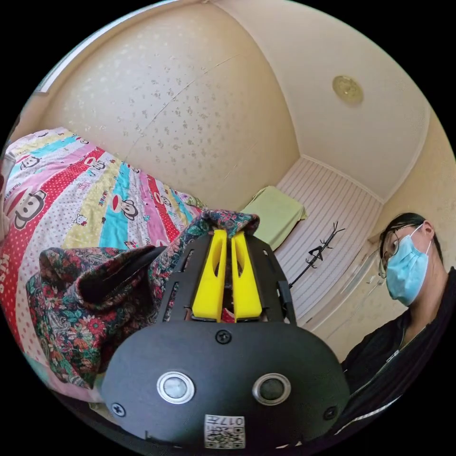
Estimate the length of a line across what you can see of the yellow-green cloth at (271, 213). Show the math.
True span ≈ 103.9 cm
Opposite edges: (253, 196), (290, 231)
Span in the image = √((290 − 253)² + (231 − 196)²) = 51 px
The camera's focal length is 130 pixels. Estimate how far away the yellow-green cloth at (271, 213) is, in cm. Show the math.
Depth = focal length × true span / span in the image = 130 × 103.9 / 51 = 264.8 cm
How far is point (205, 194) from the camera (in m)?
2.058
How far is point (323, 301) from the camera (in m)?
2.080
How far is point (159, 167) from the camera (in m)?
1.405
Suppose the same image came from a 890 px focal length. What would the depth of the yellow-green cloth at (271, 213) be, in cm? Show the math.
Depth = focal length × true span / span in the image = 890 × 103.9 / 51 = 1813.2 cm
